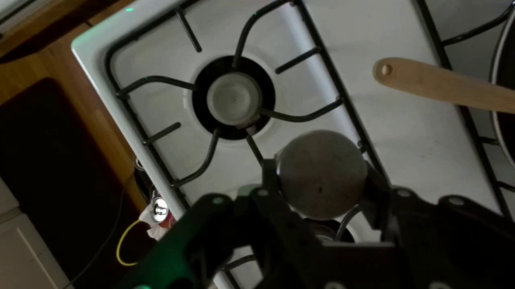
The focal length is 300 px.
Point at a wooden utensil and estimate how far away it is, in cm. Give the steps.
Location: (404, 74)
Opposite edges: (441, 100), (449, 70)
Apparent span = sqrt((449 - 441)^2 + (100 - 70)^2) = 31 px
Real span: about 2.2 cm
Distance = focal length * real span / apparent span = 300 * 2.2 / 31 = 21.3 cm
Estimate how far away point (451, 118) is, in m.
0.323
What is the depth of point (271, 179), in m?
0.139
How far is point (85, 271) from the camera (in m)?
1.542
